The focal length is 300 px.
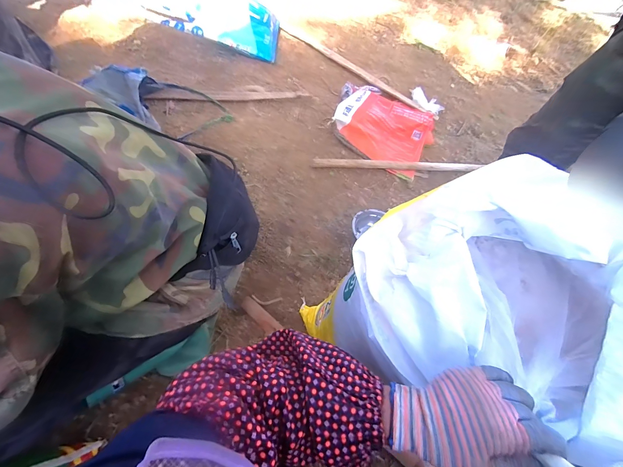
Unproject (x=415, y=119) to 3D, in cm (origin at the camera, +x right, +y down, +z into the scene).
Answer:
(48.4, -53.3, 141.6)

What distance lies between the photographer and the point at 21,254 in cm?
29.6

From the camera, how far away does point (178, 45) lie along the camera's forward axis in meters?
1.52

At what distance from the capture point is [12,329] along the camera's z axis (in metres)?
0.32

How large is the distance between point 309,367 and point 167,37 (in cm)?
179.2

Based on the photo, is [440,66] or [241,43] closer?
[241,43]

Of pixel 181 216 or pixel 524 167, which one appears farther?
pixel 181 216

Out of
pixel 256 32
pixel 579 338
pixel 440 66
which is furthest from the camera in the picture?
pixel 440 66

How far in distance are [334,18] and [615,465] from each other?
2.61 m

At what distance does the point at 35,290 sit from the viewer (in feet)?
1.07

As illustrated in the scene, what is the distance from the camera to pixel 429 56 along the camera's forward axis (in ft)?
7.17

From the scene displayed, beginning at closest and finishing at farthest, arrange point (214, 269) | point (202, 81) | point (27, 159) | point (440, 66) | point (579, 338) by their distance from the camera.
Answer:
point (27, 159) < point (579, 338) < point (214, 269) < point (202, 81) < point (440, 66)

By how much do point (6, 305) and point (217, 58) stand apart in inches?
63.29

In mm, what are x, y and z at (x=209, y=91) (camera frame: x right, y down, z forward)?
(-474, -660, 1411)

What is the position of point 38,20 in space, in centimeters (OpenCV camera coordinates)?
(-131.6, -102.7, 146.1)

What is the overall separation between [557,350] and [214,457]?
39.5cm

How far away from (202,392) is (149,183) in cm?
29.9

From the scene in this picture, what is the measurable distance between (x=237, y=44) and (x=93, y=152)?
1458 millimetres

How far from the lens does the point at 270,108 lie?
1.40 meters

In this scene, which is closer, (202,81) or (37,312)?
(37,312)

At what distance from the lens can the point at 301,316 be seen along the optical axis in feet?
2.82

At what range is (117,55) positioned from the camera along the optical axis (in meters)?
1.52

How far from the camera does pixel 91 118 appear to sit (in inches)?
15.56
